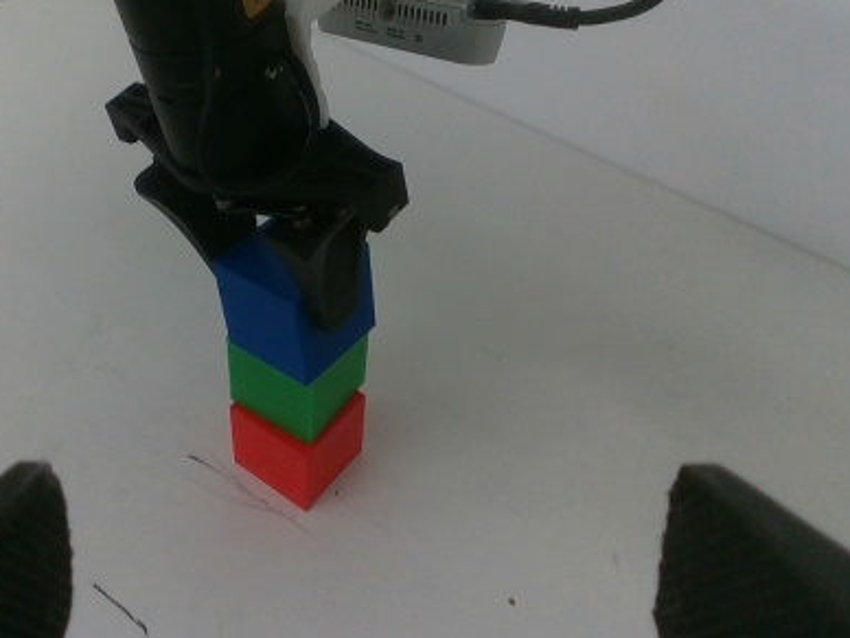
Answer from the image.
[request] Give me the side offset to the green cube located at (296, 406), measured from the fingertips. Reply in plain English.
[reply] It's 15 mm left.
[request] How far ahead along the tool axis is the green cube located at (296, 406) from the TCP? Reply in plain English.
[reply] Something like 308 mm.
